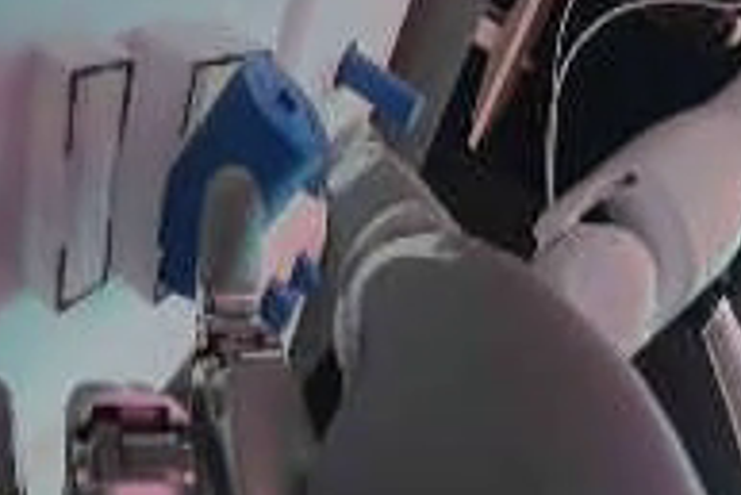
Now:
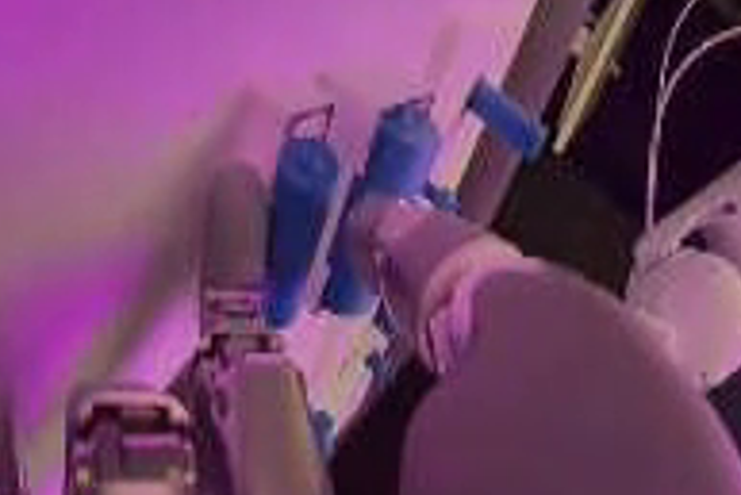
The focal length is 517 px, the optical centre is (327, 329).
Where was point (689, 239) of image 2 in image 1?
[590, 214]
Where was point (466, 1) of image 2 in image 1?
out of view
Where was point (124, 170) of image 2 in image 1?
out of view
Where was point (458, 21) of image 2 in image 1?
out of view
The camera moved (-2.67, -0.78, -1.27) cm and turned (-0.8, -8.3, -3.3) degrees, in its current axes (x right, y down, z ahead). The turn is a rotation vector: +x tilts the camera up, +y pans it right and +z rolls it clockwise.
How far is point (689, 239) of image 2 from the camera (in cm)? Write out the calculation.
Same point in image 1: (590, 214)
Lens distortion: too large to triangulate
Depth ≈ 35.1 cm
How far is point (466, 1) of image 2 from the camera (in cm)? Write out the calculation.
Same point in image 1: out of view, so can't triangulate
Depth ≈ 20.5 cm
